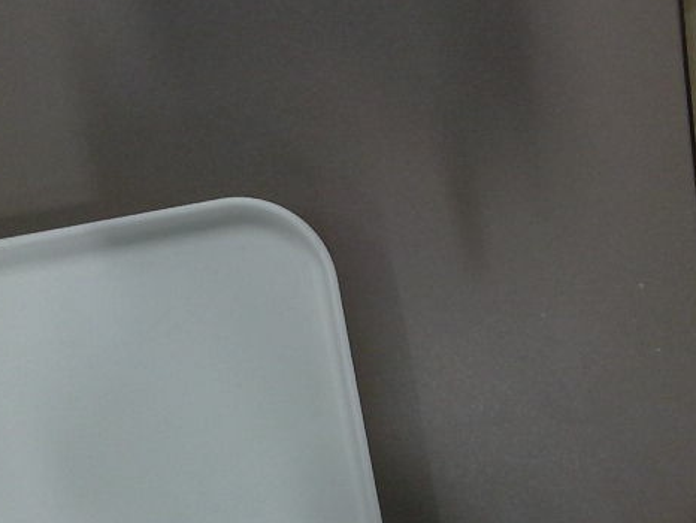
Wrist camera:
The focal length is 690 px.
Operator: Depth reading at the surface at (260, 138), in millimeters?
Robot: Its depth is about 250 millimeters.
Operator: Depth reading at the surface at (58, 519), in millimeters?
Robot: Its depth is about 275 millimeters.
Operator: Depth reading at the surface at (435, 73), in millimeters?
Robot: Its depth is about 243 millimeters.
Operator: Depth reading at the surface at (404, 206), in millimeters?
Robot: Its depth is about 252 millimeters.
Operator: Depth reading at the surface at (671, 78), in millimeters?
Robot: Its depth is about 240 millimeters.
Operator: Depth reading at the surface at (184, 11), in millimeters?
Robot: Its depth is about 243 millimeters.
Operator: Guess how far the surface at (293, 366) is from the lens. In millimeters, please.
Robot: Its depth is about 261 millimeters.
